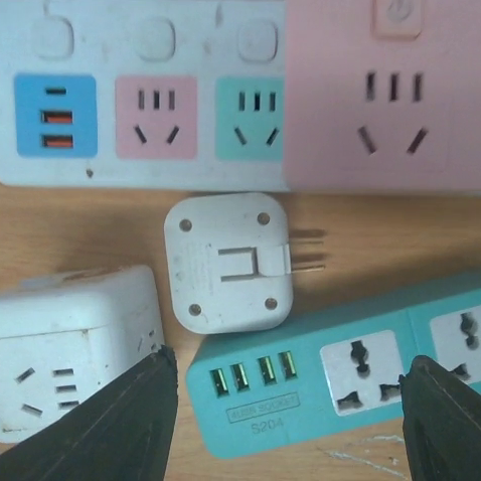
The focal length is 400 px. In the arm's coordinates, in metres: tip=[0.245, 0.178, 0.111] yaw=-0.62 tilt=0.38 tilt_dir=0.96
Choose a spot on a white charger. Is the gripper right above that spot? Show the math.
White charger: pixel (59, 335)
Spot straight below the gripper: (292, 294)
Offset right in the picture ≈ -0.085 m
Offset up in the picture ≈ -0.007 m
Picture right, in the arm's axes = (cos(yaw), sin(yaw)) = (cos(-0.62), sin(-0.62)) = (0.814, -0.581)
Picture up, in the arm's axes = (-sin(yaw), cos(yaw)) = (0.581, 0.814)
Move = offset right × picture right + offset up × picture up = -0.085 × (0.814, -0.581) + (-0.007) × (0.581, 0.814) = (-0.073, 0.044) m
Target = tip + move = (0.245, 0.178) + (-0.073, 0.044) = (0.172, 0.222) m
Length of the move = √((-0.073)² + 0.044²) = 0.085 m
Lined up (within 0.02 m)? 0.085 ≥ 0.02, so no
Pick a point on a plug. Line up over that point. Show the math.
Plug: pixel (231, 269)
Spot straight below the gripper: (292, 294)
Offset right in the picture ≈ -0.027 m
Offset up in the picture ≈ 0.012 m
Picture right, in the arm's axes = (cos(yaw), sin(yaw)) = (cos(-0.62), sin(-0.62)) = (0.814, -0.581)
Picture up, in the arm's axes = (-sin(yaw), cos(yaw)) = (0.581, 0.814)
Move = offset right × picture right + offset up × picture up = -0.027 × (0.814, -0.581) + 0.012 × (0.581, 0.814) = (-0.015, 0.025) m
Target = tip + move = (0.245, 0.178) + (-0.015, 0.025) = (0.230, 0.203) m
Length of the move = √((-0.015)² + 0.025²) = 0.029 m
Lined up already (within 0.02 m)? 0.029 ≥ 0.02, so no
